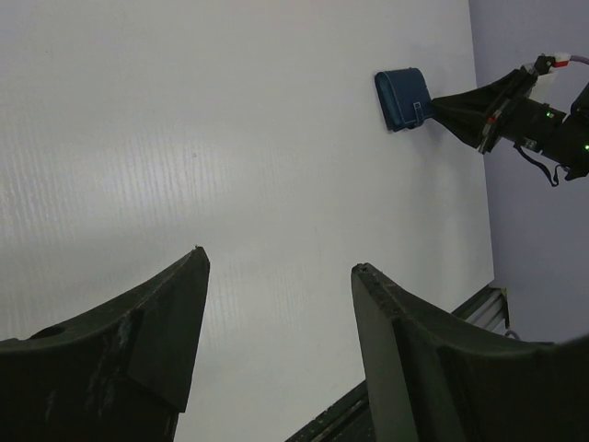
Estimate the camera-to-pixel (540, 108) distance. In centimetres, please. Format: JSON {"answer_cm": 45.6}
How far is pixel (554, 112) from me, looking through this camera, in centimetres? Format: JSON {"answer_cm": 45.2}
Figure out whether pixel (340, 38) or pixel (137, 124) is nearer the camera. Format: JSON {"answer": "pixel (137, 124)"}
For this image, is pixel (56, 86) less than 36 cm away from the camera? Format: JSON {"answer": true}
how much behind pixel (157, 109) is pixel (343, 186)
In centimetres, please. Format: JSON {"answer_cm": 14.8}
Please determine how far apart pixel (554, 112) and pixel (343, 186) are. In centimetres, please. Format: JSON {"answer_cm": 29.7}
